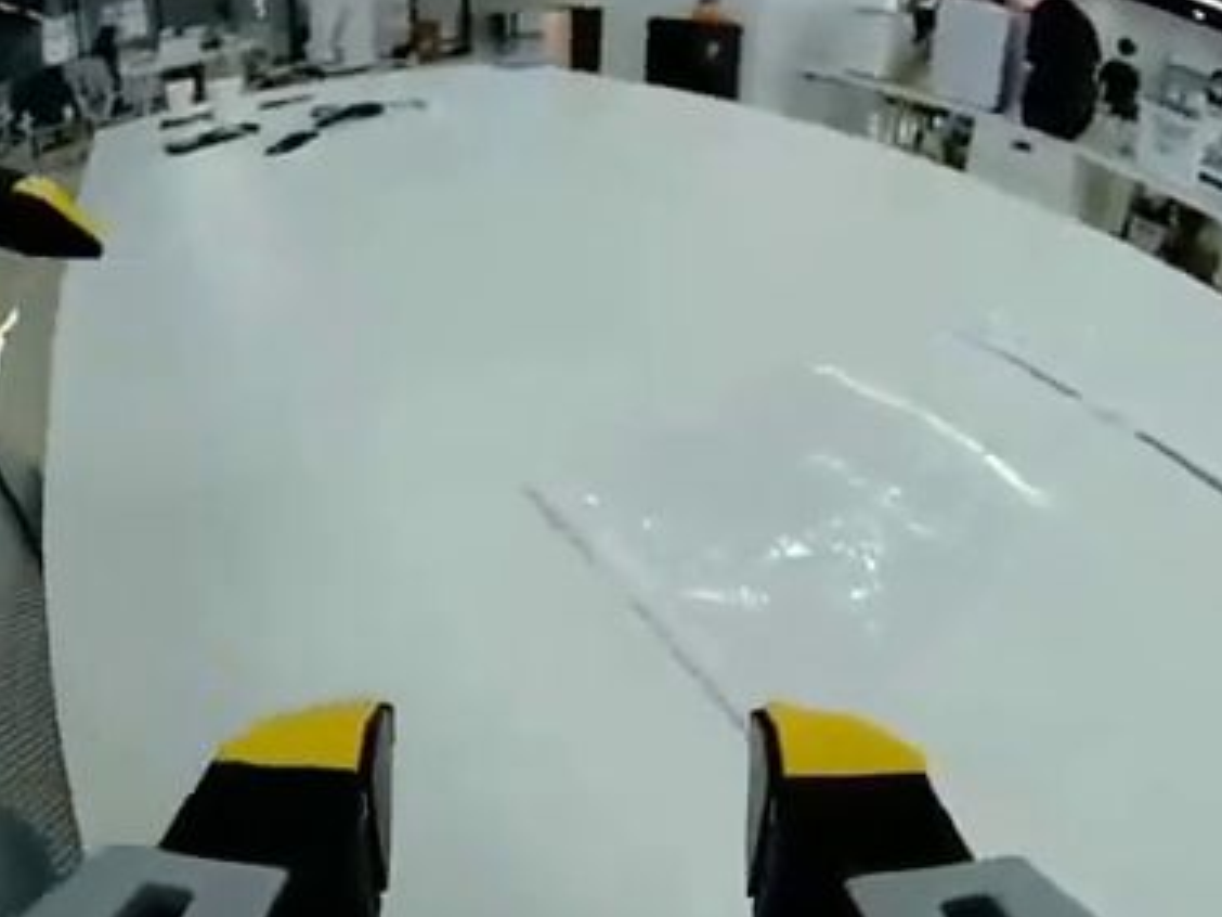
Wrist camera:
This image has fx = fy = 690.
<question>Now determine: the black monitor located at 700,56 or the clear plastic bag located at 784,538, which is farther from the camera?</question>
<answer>the black monitor</answer>
